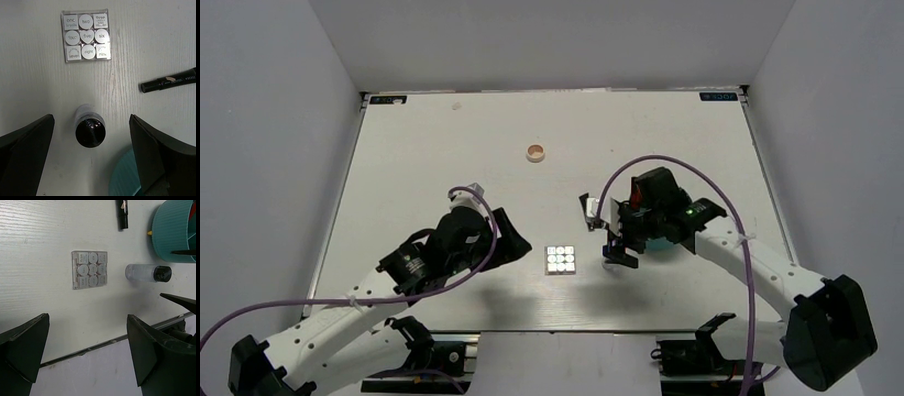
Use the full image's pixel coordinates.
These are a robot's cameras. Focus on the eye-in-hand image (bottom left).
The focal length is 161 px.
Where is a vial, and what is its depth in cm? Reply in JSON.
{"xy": [145, 272], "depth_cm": 31.2}
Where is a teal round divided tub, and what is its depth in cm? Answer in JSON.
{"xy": [177, 232], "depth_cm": 31.1}
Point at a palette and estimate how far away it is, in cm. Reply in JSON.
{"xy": [89, 269], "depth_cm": 28.8}
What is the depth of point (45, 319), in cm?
13.9
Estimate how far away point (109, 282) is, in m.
0.334
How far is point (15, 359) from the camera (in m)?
0.086
